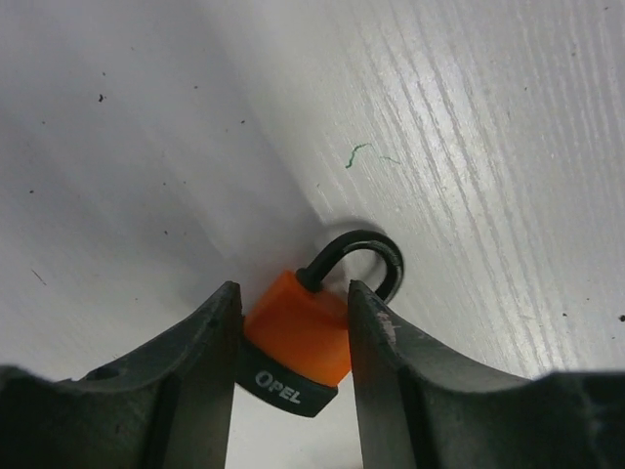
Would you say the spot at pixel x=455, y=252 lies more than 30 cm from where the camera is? no
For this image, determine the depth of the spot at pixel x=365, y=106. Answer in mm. 132
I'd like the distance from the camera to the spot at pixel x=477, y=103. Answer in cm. 13.4
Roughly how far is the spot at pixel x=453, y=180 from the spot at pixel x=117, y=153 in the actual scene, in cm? 11.1
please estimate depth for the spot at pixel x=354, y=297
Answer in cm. 12.9
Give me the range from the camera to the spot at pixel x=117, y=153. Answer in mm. 134
